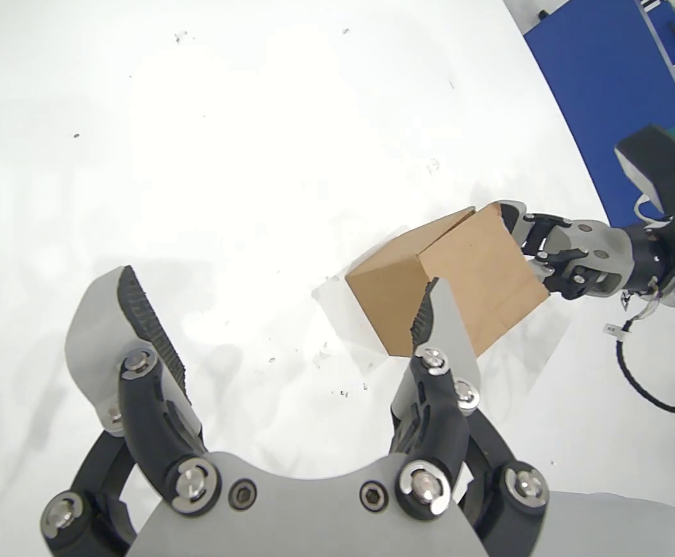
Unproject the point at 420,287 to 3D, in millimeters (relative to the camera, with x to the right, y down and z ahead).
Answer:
(54, 6, 208)

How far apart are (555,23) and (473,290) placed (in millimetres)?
1012

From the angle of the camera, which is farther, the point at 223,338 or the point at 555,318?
the point at 555,318

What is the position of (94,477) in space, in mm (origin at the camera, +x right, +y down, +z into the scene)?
(-59, 49, 66)

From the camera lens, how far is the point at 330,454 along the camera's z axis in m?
0.224

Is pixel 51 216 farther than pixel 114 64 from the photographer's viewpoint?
No

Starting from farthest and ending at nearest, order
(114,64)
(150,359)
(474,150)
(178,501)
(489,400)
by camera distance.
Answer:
(474,150) > (489,400) > (114,64) > (150,359) > (178,501)

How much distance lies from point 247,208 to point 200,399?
134 mm

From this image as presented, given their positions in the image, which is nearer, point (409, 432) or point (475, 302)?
point (409, 432)

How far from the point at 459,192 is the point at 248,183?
247mm

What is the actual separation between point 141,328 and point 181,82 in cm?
21.4

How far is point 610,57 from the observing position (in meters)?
0.759

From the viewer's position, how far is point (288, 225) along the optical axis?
9.39 inches

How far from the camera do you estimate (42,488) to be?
0.133 m

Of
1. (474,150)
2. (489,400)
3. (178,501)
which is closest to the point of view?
(178,501)

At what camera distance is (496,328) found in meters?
0.219

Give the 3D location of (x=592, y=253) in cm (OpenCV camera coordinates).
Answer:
(21.9, -2.1, 27.7)

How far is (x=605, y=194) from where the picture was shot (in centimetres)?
93.5

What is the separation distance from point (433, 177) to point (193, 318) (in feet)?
0.932

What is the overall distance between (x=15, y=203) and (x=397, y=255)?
9.33 inches

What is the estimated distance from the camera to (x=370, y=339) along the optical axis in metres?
0.262

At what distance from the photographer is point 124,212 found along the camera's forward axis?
0.177 meters

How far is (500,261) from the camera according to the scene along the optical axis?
228 millimetres
